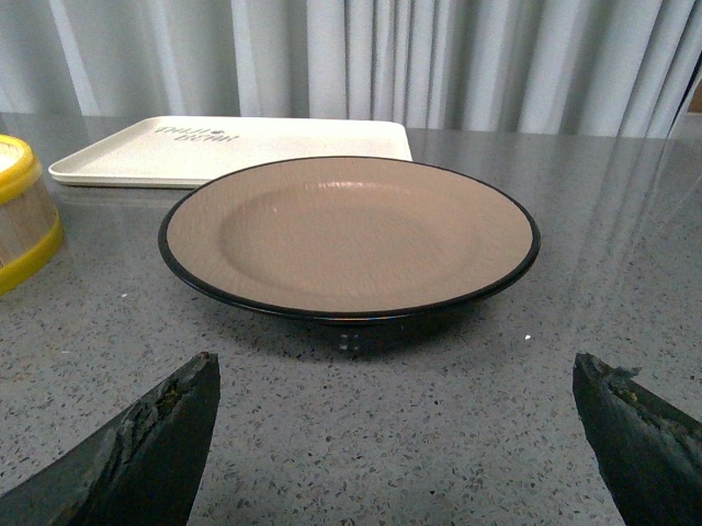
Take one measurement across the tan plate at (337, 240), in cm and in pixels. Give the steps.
Real size ≈ 20.9 cm
Edge pixels: (159, 239), (539, 239)
Apparent size = 539 - 159 = 380 px
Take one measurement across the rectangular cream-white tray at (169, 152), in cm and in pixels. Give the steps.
Real size ≈ 38.8 cm
Edge pixels: (78, 151), (409, 151)
Apparent size = 409 - 78 = 331 px
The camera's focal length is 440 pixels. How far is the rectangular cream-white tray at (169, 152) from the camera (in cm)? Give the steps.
Distance = focal length · real size / apparent size = 440 · 38.8 / 331 = 51.6 cm
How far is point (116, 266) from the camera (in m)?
0.307
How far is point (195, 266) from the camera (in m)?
0.217
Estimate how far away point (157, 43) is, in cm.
66.2
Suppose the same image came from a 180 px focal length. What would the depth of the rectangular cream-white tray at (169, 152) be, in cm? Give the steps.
Distance = focal length · real size / apparent size = 180 · 38.8 / 331 = 21.1 cm
